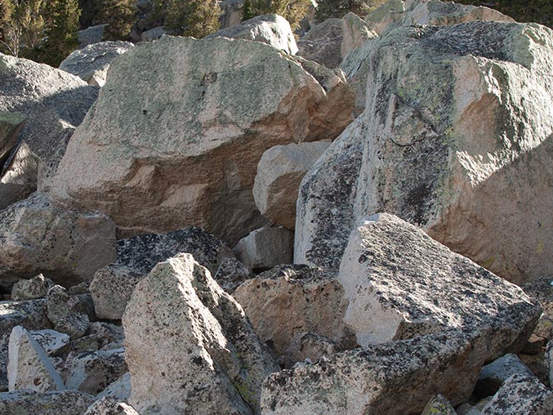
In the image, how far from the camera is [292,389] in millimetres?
6077

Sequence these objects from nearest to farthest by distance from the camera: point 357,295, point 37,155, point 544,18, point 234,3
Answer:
point 357,295 < point 37,155 < point 544,18 < point 234,3

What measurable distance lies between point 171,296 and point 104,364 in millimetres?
1955

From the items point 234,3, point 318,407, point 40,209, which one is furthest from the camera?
point 234,3

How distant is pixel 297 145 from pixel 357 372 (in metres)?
6.96

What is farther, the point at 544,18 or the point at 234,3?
the point at 234,3

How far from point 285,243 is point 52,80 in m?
8.83

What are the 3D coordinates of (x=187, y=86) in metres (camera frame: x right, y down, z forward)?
(-1.37, -1.86, 13.54)

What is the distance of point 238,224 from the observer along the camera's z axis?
13658mm

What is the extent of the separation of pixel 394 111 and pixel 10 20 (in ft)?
137

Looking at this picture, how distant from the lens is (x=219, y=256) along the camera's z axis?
11615mm

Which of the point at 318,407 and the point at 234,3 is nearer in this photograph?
the point at 318,407

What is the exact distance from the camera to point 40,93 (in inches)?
707

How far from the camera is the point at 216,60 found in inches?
538

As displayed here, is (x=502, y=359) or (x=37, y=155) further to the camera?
(x=37, y=155)

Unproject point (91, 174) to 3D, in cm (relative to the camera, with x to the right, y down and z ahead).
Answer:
(-280, -51, 1320)

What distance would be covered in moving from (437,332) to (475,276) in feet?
3.69

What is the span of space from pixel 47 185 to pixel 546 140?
8.05m

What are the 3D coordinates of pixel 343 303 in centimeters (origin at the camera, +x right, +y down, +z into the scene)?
(59, 85, 787)

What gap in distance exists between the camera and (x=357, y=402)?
231 inches

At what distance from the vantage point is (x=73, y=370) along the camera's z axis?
8349 millimetres

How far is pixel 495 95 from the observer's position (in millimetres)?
9424

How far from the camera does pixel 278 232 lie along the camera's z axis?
1206 centimetres
